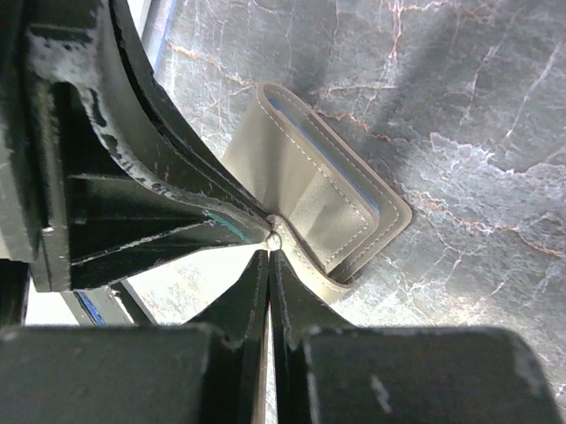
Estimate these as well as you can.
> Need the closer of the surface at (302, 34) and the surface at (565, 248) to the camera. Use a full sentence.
Of the surface at (565, 248) and the surface at (302, 34), the one nearer the lens is the surface at (565, 248).
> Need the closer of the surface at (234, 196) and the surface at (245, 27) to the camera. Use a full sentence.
Of the surface at (245, 27) and the surface at (234, 196), the one nearer the lens is the surface at (234, 196).
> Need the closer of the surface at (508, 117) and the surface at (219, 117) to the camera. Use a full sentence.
Of the surface at (219, 117) and the surface at (508, 117), the one nearer the lens is the surface at (508, 117).
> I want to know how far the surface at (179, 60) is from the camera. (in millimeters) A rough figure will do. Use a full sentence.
The surface at (179, 60) is at a depth of 199 mm.
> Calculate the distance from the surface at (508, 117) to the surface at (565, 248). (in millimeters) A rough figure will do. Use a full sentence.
The surface at (508, 117) and the surface at (565, 248) are 42 mm apart.
